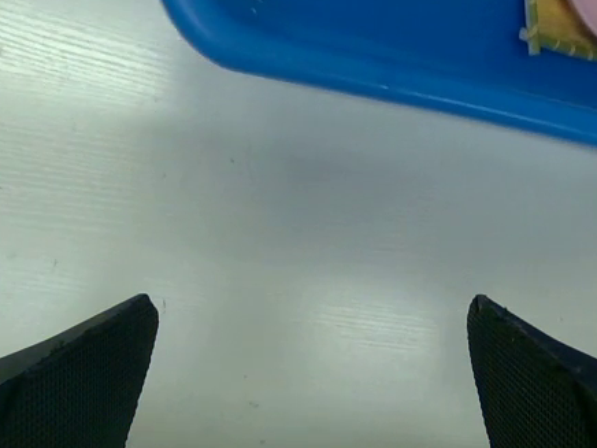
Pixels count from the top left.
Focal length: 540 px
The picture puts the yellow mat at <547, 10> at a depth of 407 mm.
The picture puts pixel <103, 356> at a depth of 116 mm.
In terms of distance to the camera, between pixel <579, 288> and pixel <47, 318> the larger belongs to pixel <579, 288>.
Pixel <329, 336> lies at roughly 462 mm from the camera.
